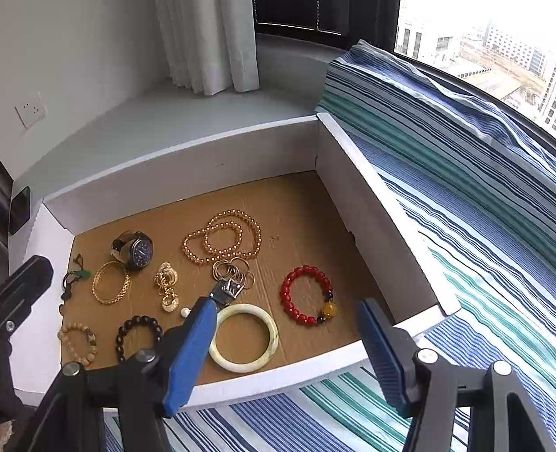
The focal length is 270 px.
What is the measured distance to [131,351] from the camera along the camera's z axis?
0.26 m

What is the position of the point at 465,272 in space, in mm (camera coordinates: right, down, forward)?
(247, 61, 297)

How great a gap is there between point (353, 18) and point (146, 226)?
575mm

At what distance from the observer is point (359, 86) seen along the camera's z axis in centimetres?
43.7

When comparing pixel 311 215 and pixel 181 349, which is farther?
pixel 311 215

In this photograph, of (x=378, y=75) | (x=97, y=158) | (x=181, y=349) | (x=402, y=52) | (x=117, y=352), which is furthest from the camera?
(x=97, y=158)

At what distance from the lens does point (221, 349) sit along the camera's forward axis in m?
0.26

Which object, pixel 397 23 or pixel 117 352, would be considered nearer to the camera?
pixel 117 352

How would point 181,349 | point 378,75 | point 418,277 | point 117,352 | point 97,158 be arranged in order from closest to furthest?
point 181,349
point 418,277
point 117,352
point 378,75
point 97,158

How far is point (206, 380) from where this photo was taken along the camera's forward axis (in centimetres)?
24.3

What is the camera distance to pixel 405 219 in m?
0.23

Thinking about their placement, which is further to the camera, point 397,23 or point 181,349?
point 397,23

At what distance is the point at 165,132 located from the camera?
1.773 feet

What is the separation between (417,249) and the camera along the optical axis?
214 mm

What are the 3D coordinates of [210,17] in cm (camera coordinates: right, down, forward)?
(-15.6, -46.4, 46.5)

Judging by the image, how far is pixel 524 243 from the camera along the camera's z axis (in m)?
0.31

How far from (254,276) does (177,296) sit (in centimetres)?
9.7

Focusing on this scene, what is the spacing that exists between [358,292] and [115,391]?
0.27 meters

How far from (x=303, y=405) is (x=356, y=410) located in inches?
2.10

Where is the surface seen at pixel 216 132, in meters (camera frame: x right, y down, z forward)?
(-0.124, -0.186, 0.516)

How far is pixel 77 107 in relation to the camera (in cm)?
60.5

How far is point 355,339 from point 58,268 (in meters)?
0.42

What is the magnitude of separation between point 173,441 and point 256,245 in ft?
0.83
